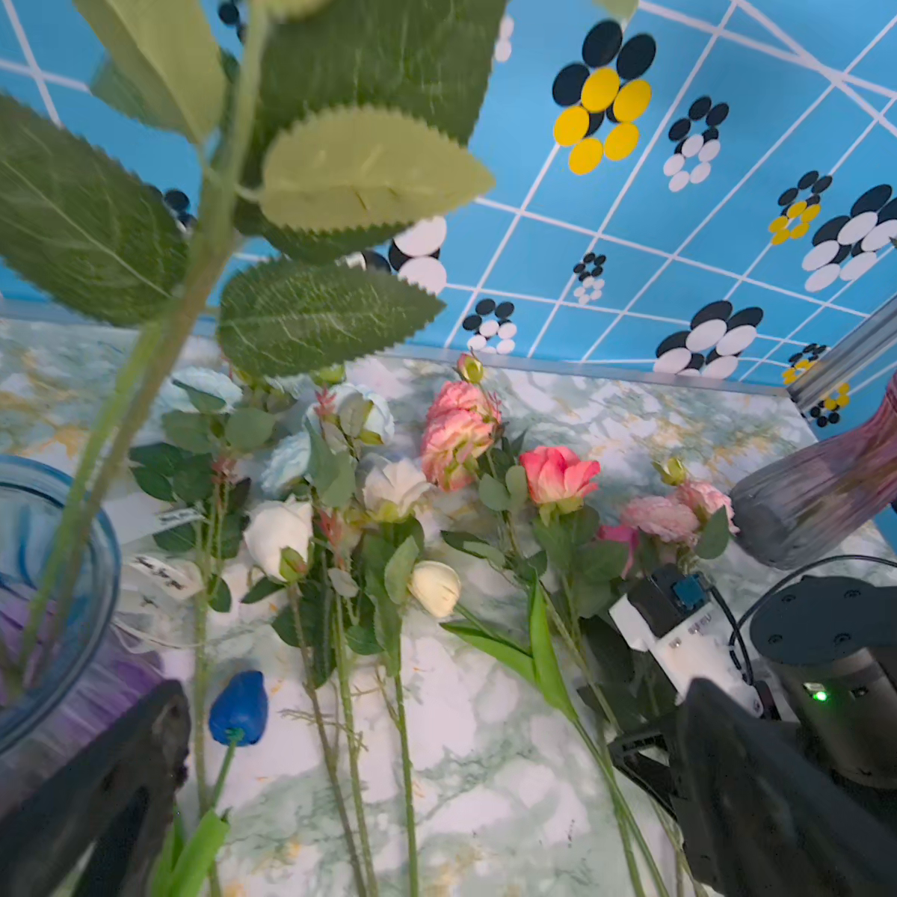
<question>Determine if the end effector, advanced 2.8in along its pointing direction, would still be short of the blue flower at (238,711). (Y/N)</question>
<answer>Y.</answer>
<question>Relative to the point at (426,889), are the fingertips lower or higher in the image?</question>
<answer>Higher.</answer>
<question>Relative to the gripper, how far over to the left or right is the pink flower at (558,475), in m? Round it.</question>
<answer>Right 0.13m.</answer>
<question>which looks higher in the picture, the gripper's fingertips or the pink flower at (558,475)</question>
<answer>The pink flower at (558,475).</answer>
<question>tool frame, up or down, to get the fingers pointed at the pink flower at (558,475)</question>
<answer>Down.</answer>
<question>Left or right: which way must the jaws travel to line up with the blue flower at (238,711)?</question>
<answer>Left.</answer>
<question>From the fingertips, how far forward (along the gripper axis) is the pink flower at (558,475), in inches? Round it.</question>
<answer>Roughly 13in.</answer>
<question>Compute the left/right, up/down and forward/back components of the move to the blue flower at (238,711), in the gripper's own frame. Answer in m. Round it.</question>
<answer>Left 0.12m / down 0.21m / forward 0.15m.</answer>
